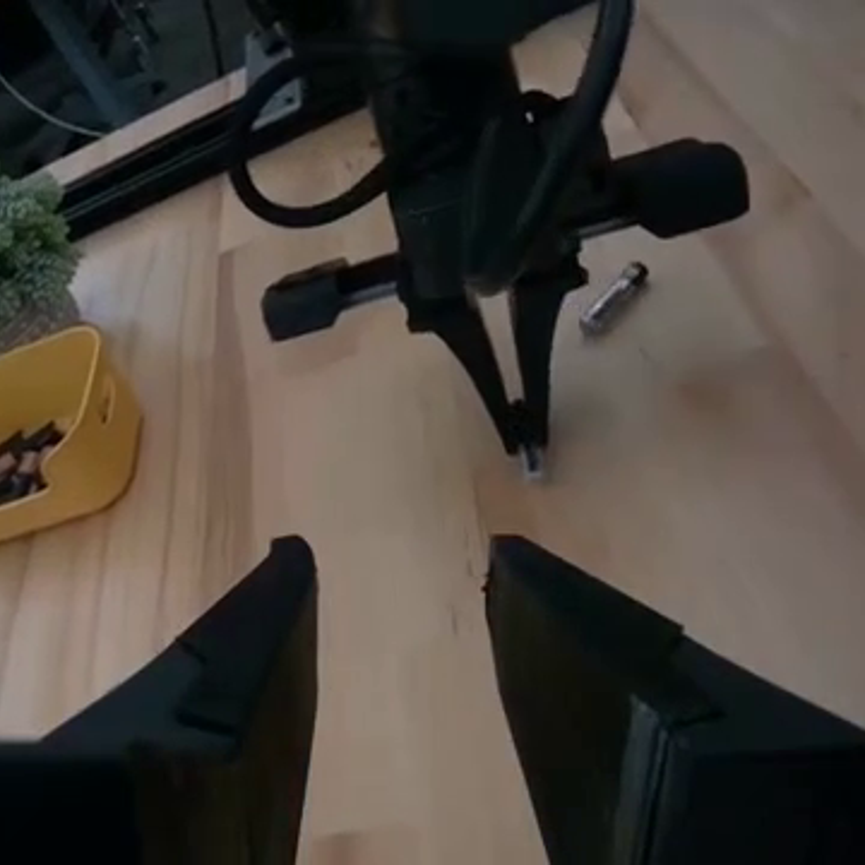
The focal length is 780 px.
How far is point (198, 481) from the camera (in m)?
0.420
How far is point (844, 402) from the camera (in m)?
0.294
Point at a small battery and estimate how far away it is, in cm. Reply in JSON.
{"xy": [609, 308], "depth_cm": 36.9}
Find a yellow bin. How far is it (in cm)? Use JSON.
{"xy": [54, 383], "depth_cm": 47.6}
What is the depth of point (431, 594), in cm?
31.9
